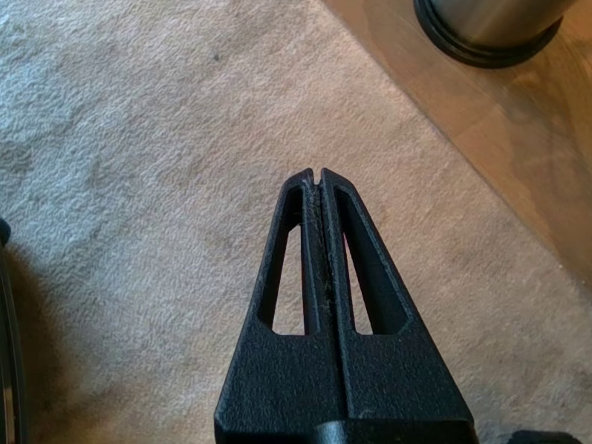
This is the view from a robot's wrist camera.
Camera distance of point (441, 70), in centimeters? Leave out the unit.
74.2
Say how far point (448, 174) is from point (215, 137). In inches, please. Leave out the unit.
13.5
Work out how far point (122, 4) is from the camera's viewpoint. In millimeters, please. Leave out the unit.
728
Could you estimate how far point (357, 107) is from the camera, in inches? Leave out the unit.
28.4
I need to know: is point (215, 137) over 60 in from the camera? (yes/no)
No.
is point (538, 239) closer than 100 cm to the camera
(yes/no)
Yes.
